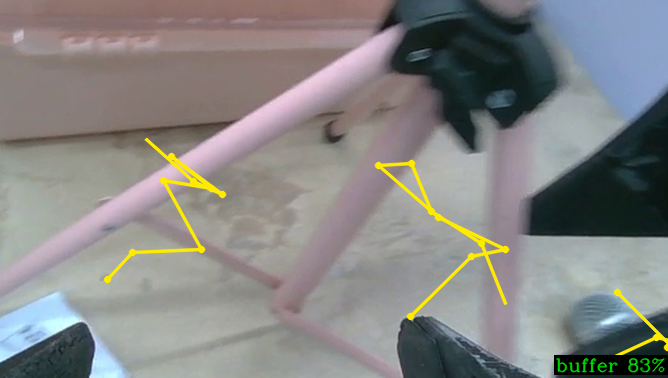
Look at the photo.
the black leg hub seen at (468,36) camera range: 7.2 inches
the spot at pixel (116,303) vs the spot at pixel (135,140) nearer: the spot at pixel (116,303)
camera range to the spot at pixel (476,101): 7.3 inches
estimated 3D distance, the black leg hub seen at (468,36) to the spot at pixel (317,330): 10.3 inches
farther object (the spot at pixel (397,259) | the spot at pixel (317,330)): the spot at pixel (397,259)
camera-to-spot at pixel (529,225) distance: 9.9 inches
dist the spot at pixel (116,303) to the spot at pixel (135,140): 5.7 inches
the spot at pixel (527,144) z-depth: 7.9 inches
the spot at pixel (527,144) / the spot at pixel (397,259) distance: 10.8 inches
